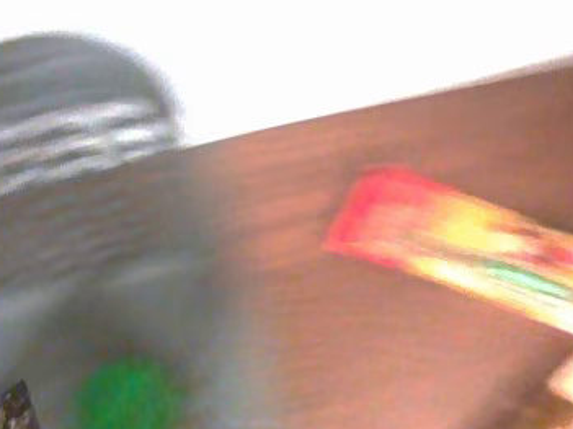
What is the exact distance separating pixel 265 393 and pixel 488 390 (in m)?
0.19

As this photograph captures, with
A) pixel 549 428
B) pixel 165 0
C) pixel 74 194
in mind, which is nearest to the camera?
pixel 165 0

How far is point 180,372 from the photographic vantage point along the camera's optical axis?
17.53 inches

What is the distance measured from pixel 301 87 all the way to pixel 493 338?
290 mm

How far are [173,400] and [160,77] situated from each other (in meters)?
0.27

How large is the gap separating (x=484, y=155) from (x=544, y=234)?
0.11 m

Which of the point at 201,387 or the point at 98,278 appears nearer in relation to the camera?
the point at 201,387

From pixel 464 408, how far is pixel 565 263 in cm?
15.3

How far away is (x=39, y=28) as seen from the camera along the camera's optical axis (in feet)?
1.23

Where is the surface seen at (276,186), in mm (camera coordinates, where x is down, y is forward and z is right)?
(-28, 532, -9)

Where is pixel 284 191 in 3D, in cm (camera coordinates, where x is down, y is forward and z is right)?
(-2.3, 52.9, -0.1)

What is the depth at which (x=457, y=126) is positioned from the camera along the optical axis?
21.24 inches

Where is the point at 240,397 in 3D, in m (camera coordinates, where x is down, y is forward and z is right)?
(0.156, 0.453, -0.038)

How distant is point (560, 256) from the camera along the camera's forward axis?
450mm

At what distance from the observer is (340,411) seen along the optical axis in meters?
0.45

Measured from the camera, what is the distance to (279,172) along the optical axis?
53.7 centimetres

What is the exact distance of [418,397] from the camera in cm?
44.8

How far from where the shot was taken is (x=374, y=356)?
464 millimetres

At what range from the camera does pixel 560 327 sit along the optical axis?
45.8cm

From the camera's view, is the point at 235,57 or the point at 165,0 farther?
the point at 235,57

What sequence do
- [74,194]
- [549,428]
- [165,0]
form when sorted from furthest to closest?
[74,194]
[549,428]
[165,0]

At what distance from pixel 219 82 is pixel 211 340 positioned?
225 mm

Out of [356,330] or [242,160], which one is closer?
[356,330]
